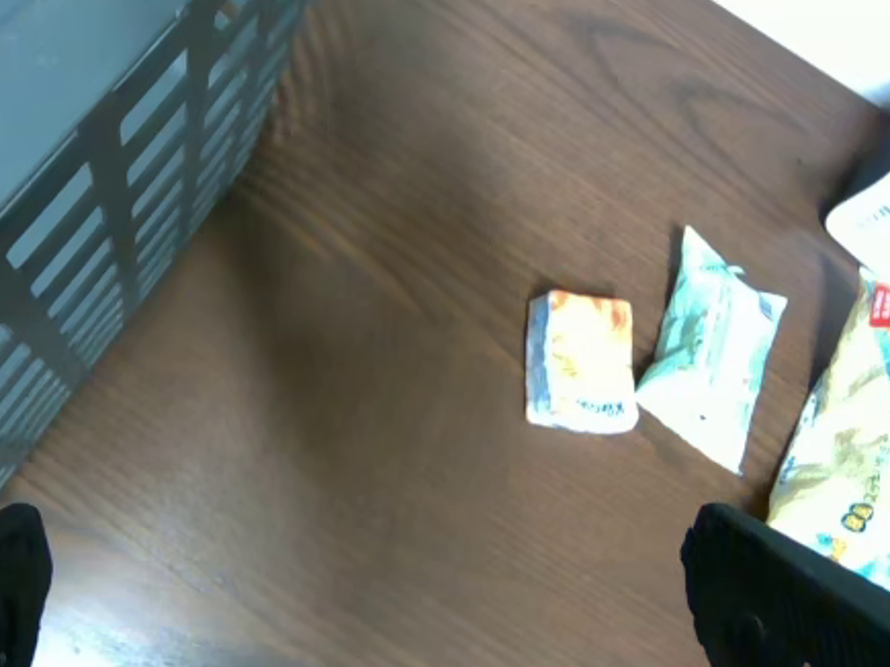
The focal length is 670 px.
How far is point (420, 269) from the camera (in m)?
0.386
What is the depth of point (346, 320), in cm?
36.8
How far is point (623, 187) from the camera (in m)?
0.435
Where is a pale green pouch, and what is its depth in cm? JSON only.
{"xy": [698, 387], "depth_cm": 36.3}
